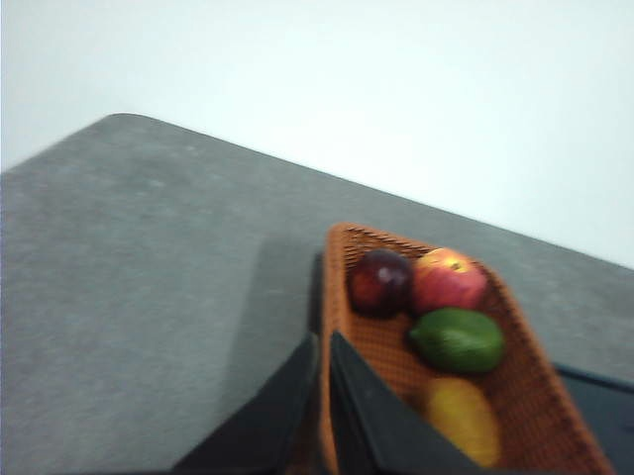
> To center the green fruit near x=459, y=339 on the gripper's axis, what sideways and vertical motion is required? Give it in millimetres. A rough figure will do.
right 111 millimetres and down 140 millimetres
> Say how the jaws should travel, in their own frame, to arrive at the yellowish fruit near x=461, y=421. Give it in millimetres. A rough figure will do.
right 88 millimetres, down 145 millimetres and forward 130 millimetres
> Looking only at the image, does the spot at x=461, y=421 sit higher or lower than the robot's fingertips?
lower
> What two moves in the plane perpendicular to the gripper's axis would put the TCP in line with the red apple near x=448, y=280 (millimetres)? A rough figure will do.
right 113 millimetres and down 112 millimetres
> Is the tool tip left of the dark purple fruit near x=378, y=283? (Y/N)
Y
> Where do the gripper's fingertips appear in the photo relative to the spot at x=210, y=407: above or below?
above
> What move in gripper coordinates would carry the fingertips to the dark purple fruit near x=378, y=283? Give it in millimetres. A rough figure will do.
right 48 millimetres, down 110 millimetres and forward 261 millimetres
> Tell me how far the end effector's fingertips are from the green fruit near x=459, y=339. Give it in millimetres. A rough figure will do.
roughly 281 millimetres
